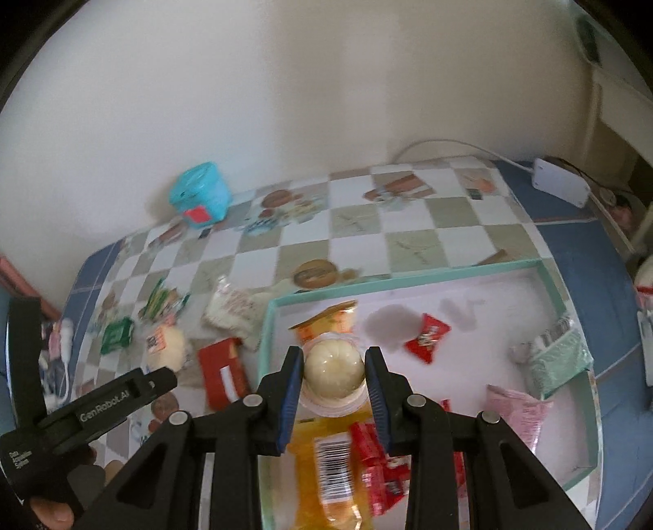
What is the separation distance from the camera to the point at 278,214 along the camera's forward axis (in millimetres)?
362

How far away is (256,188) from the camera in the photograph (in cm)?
41.7

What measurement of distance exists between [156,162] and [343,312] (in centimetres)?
45.0

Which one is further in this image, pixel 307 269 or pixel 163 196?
pixel 163 196

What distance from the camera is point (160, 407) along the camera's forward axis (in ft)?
0.738

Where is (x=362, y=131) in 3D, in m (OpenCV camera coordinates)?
(0.050, -0.245, 0.339)

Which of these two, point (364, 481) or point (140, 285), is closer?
point (364, 481)

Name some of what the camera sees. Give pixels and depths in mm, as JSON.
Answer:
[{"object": "checkered worktop", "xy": [359, 241], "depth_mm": 299}, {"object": "mint-rimmed tray", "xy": [408, 277], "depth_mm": 224}]

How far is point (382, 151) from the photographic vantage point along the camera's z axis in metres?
0.365

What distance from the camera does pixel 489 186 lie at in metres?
0.311

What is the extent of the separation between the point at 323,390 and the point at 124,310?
42.3 centimetres

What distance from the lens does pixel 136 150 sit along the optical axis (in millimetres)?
315

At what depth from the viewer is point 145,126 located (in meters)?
0.282

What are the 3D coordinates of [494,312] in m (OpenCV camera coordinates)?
(0.164, 0.025, 0.212)

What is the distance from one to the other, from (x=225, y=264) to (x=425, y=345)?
271 mm

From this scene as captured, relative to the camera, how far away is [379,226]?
1.005ft

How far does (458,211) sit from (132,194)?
24.42 inches
